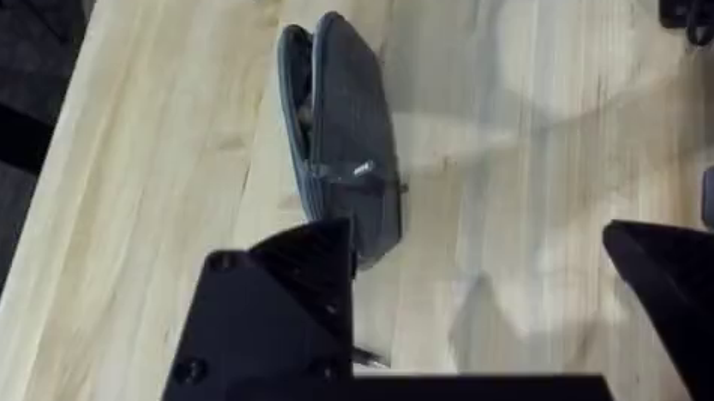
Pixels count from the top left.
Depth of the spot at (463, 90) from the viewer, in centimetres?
about 49.7 centimetres

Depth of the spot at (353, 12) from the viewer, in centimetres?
about 56.5 centimetres

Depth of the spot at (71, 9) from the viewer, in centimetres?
about 231.3 centimetres

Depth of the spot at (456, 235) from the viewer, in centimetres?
about 46.5 centimetres

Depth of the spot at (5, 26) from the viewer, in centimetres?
about 244.3 centimetres

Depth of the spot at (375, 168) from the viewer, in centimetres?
about 46.8 centimetres

